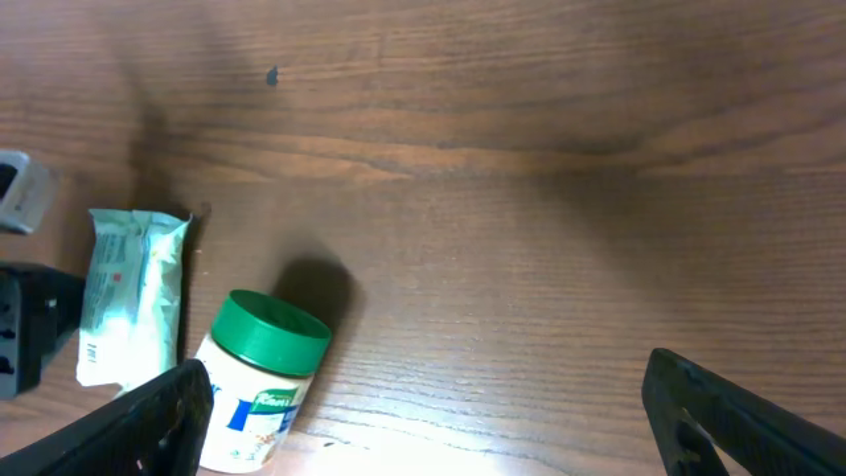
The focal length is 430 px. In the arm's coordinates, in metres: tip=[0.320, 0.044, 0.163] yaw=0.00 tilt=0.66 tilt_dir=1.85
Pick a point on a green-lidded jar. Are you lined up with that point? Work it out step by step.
Green-lidded jar: at (258, 384)
Spot straight below the gripper: (480, 350)
Gap right in the picture ≈ -0.112 m
Gap up in the picture ≈ -0.016 m
Picture right, in the arm's axes = (cos(yaw), sin(yaw)) = (cos(0.00), sin(0.00)) = (1.000, 0.000)
Picture up, in the arm's axes = (-sin(yaw), cos(yaw)) = (0.000, 1.000)
Move = gap right × picture right + gap up × picture up = -0.112 × (1.000, 0.000) + (-0.016) × (0.000, 1.000) = (-0.112, -0.016) m
New position = tip + move = (0.320, 0.044) + (-0.112, -0.016) = (0.208, 0.028) m
Distance to move = √((-0.112)² + (-0.016)²) = 0.113 m
Lined up (within 0.02 m)? 0.113 ≥ 0.02, so no
